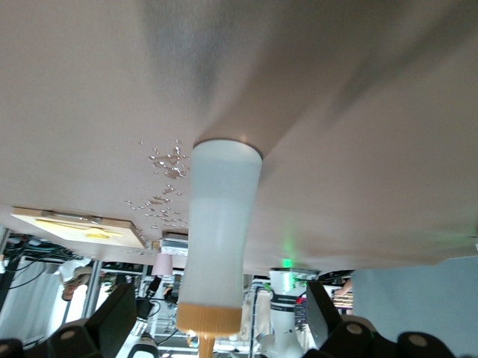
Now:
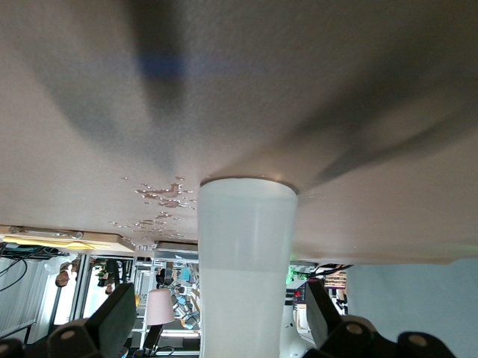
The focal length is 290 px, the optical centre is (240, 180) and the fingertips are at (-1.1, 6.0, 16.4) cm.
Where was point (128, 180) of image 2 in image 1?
[142, 144]
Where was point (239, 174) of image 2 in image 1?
[219, 136]
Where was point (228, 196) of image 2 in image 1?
[211, 158]
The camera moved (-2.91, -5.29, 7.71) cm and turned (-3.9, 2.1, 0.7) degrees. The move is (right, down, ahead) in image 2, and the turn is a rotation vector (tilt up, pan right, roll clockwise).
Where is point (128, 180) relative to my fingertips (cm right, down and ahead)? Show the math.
Match in image 1: (142, 144)
Lens distortion: small
Corrected for the turn = (142, 144) rotated by (3.9, -2.1, -0.7) degrees = (128, 124)
Shift in y = 124 - 180 = -56 px
Pixels from centre = 124 - 180 = -56 px
Depth = (focal length * move down - pixels from centre * move ahead) / shift = (290 * (-5.29) - (-56) * 7.71) / (-56) = (-1534.1 - (-431.76)) / (-56) = -1102.34 / (-56) = 19.7 cm
Right of the camera = (x - centre x) * depth / focal length = (128 - 240) * 19.7 / 290 = -7.6 cm
Down from the camera = (y - centre y) * depth / focal length = (180 - 180) * 19.7 / 290 = 0.0 cm
Offset = (right, down, depth) - fingertips = (-7.6, 0.0, 19.7) - (-1.1, 6.0, 16.4) = (-6.5, -6.0, 3.3) cm
Between the fingers? no
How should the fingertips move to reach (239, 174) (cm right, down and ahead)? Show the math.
Match in image 1: (219, 136)
Lens distortion: small
Corrected for the turn = (219, 136) rotated by (3.9, -2.1, -0.7) degrees = (207, 116)
Shift in y = 116 - 174 = -58 px
Pixels from centre = 116 - 180 = -64 px
Depth = (focal length * move down - pixels from centre * move ahead) / shift = (290 * (-5.29) - (-64) * 7.71) / (-58) = (-1534.1 - (-493.44)) / (-58) = -1040.66 / (-58) = 17.9 cm
Right of the camera = (x - centre x) * depth / focal length = (239 - 240) * 17.9 / 290 = -0.1 cm
Down from the camera = (y - centre y) * depth / focal length = (174 - 180) * 17.9 / 290 = -0.4 cm
Offset = (right, down, depth) - fingertips = (-0.1, -0.4, 17.9) - (-1.1, 6.0, 16.4) = (1.0, -6.4, 1.5) cm
Between the fingers? no
